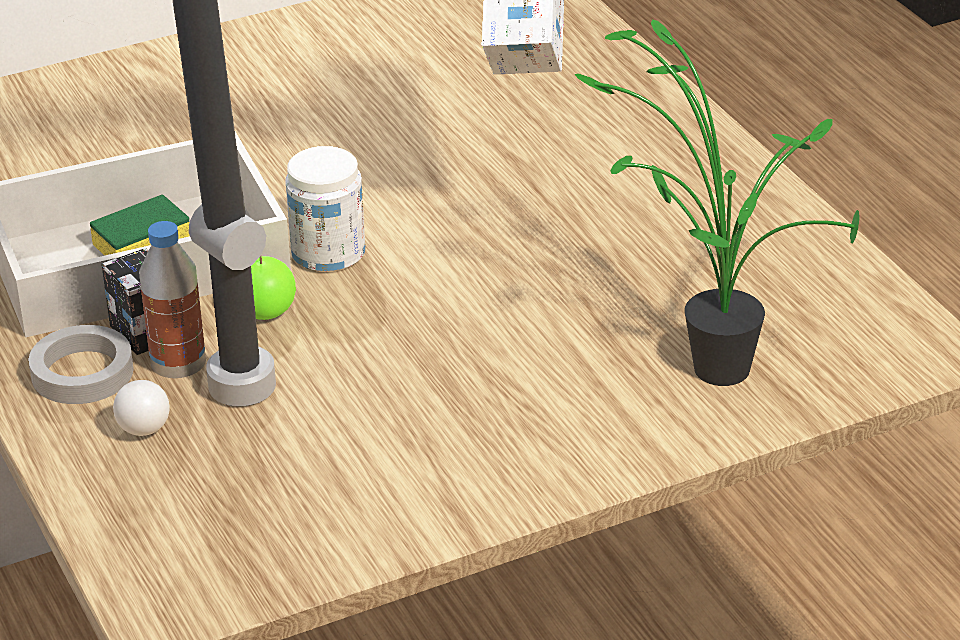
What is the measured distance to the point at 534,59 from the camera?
2.53m

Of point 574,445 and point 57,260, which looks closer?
point 574,445

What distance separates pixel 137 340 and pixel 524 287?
16.80 inches

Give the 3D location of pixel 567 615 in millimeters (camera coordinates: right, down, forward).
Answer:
(121, 410, 3404)

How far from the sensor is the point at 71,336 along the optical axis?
260.1 centimetres

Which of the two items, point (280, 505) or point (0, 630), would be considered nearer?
point (280, 505)

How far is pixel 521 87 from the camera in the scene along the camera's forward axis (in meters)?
3.04

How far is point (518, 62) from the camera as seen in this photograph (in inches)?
99.99

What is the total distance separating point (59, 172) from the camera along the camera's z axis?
9.074 ft

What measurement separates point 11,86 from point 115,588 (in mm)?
968

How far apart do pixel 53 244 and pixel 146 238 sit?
11.8 centimetres

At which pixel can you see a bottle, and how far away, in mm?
(171, 305), 2519 mm

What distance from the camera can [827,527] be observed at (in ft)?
11.62

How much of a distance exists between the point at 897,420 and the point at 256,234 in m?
0.68

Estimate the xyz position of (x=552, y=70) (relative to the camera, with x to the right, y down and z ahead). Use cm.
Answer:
(7.5, -26.0, 255.3)

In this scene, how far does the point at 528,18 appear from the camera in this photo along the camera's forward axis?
251.0 centimetres

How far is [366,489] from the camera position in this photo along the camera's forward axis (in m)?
2.42

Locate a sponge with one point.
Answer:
(135, 225)
